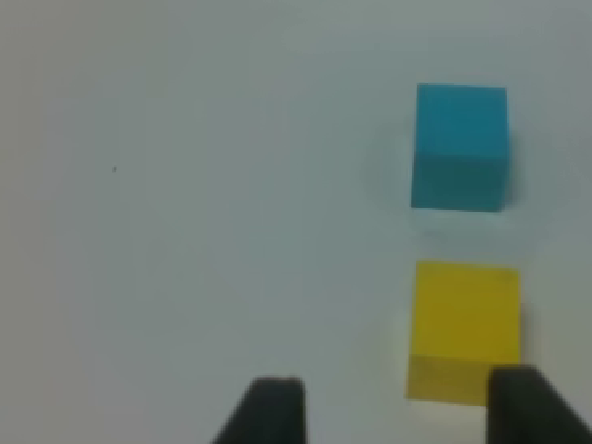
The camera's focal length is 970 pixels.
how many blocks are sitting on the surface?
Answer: there are two blocks on the surface.
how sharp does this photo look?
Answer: a bit soft and blurry
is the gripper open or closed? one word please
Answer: open
How far from the camera would you say the spot at x=506, y=222 is in mm?
Answer: 415 millimeters
Depth ordering question: the yellow cube @ x=466, y=327 in front of the spot at x=220, y=207 relative to the camera?
Answer: yes
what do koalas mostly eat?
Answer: koalas mostly eat eucalyptus leaves.
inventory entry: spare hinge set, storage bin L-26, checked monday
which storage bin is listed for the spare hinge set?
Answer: bin L-26
